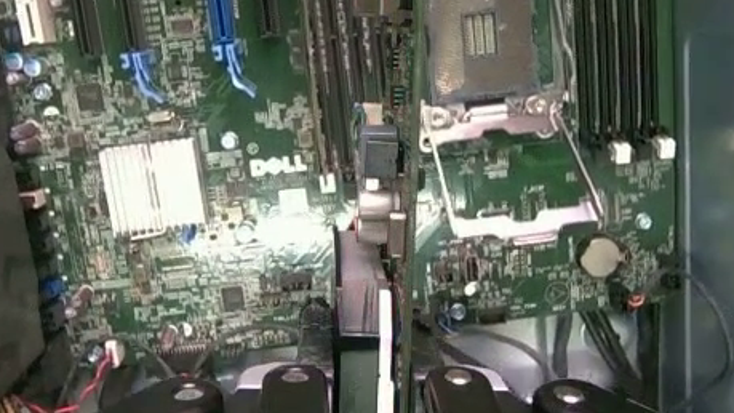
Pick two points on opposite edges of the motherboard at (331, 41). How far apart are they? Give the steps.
Physical size ≈ 30.6 cm
Edges: (3, 52), (671, 31)
Apparent size = sqrt((671 - 3)^2 + (52 - 31)^2) = 668 px
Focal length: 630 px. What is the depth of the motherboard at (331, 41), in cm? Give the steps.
Depth = focal length * physical size / apparent size = 630 * 30.6 / 668 = 28.9 cm
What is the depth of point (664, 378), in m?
0.332
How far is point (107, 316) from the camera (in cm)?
31.1
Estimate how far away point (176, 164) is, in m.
0.291
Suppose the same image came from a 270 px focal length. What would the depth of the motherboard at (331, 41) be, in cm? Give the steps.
Depth = focal length * physical size / apparent size = 270 * 30.6 / 668 = 12.4 cm
